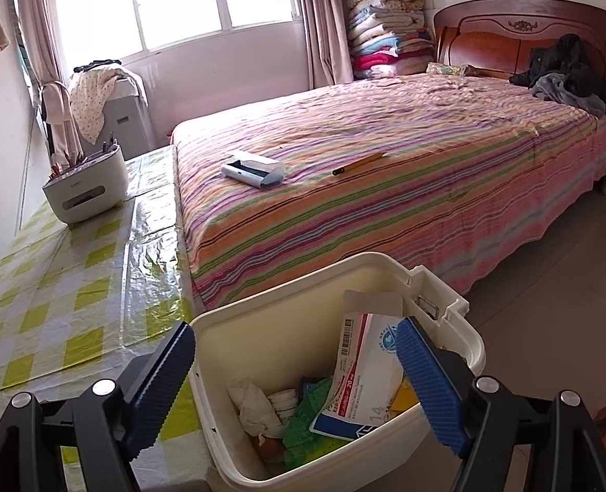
Input: In terms of depth, which comes first from the camera: the spot at pixel (322, 144) or the spot at pixel (149, 144)?
Output: the spot at pixel (322, 144)
Input: Depth of the spot at pixel (105, 413) from the viewer?
Output: 2.4 inches
Input: What depth would a depth sensor at the camera report for the spot at pixel (249, 201)?
Output: 19.3 inches
Input: Looking at this photo, is the spot at pixel (439, 463) farther from the camera than the spot at pixel (198, 15)?
Output: no
Input: How much distance separates the camera from the spot at pixel (538, 60)?
Output: 47.4 inches
